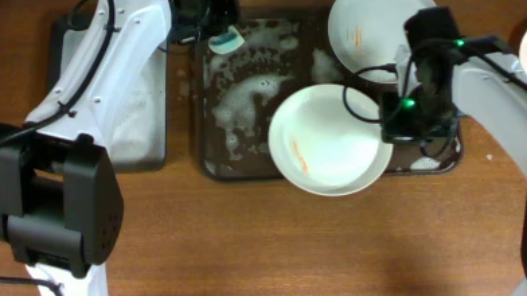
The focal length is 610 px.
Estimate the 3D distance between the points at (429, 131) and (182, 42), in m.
0.343
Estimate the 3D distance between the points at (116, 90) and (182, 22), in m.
0.224
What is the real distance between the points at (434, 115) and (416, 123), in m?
0.041
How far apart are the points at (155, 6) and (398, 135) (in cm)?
38.2
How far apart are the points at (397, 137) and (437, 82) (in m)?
0.158
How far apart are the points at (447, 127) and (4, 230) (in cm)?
55.8
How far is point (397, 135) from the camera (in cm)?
80.3
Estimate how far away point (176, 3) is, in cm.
62.8
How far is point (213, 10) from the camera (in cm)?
76.2
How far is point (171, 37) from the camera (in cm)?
78.9
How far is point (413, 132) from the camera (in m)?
0.808
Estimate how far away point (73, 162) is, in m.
0.469
